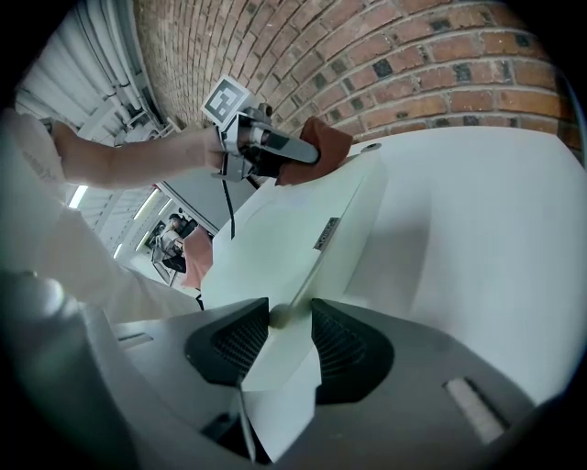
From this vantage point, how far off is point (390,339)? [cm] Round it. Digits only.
4
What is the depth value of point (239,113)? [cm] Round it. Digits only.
14
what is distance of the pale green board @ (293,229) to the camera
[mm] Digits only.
151
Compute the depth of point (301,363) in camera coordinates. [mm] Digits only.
104
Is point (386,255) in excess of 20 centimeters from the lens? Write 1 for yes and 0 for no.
0
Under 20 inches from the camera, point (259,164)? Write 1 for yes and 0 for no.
1
